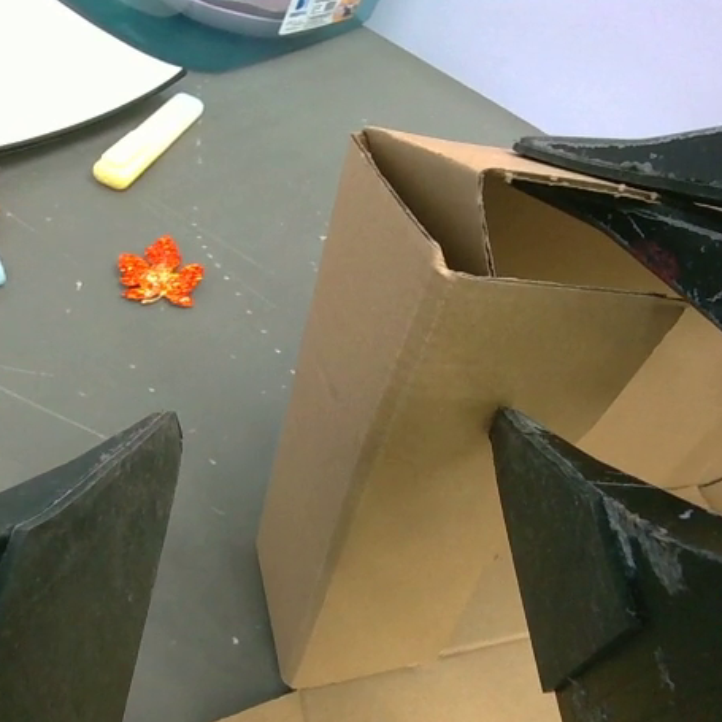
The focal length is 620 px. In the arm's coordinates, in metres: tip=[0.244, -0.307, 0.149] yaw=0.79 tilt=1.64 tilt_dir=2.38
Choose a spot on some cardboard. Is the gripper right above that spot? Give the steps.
Cardboard: at (468, 299)
Going straight down, the gripper lands at: (247, 625)
Offset right in the image ≈ 0.015 m
Offset up in the image ≈ 0.001 m
Image right, in the arm's axes = (cos(yaw), sin(yaw)) = (cos(0.79), sin(0.79)) = (0.704, 0.710)
Image up, in the arm's axes = (-sin(yaw), cos(yaw)) = (-0.710, 0.704)
Move = offset right × image right + offset up × image up = 0.015 × (0.704, 0.710) + 0.001 × (-0.710, 0.704) = (0.010, 0.011) m
Target = tip + move = (0.244, -0.307) + (0.010, 0.011) = (0.254, -0.296) m
Length of the move = √(0.010² + 0.011²) = 0.015 m
Lined up (within 0.02 m)? 0.015 < 0.02, so yes
